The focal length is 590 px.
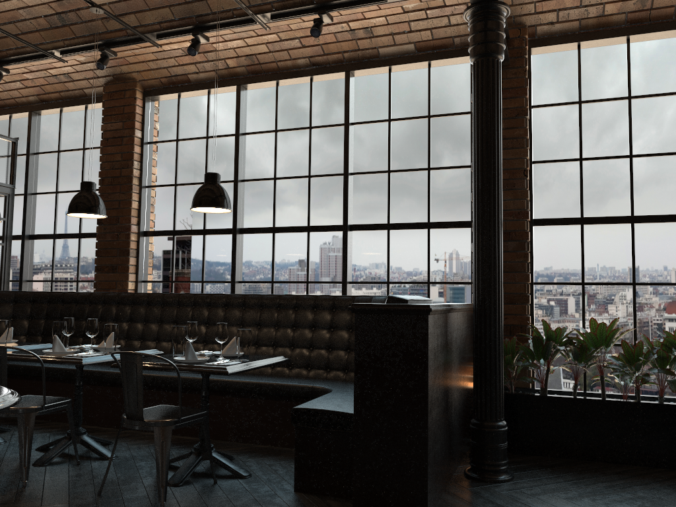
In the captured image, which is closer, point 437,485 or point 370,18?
point 437,485

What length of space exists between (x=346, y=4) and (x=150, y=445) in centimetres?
379

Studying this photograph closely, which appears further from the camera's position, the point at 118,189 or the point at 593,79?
the point at 118,189

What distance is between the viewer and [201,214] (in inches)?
251

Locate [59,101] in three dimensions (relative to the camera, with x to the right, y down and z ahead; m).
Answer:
(-3.39, -1.85, 7.12)

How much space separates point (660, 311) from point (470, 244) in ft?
5.34

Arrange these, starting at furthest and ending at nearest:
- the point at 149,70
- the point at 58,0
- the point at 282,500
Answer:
the point at 149,70, the point at 58,0, the point at 282,500

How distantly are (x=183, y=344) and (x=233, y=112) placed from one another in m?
3.05

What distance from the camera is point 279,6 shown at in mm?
4703

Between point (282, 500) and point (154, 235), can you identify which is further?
point (154, 235)

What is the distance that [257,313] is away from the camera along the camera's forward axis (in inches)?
212

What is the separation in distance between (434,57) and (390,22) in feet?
1.76

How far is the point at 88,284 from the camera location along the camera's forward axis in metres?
6.82

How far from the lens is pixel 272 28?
5499 mm

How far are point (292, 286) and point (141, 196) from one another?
2.10 metres

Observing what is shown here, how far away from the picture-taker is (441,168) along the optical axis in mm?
5478

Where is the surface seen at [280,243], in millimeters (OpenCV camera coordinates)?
(-586, -98, 6006)

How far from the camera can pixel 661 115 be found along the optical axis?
192 inches

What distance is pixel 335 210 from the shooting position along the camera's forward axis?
19.1 feet

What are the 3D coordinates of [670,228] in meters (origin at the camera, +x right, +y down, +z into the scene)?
(2.72, -0.20, 4.79)

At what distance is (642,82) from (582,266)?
1628 mm

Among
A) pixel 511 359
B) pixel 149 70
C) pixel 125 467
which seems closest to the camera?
pixel 125 467

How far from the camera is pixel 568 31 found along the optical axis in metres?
5.10
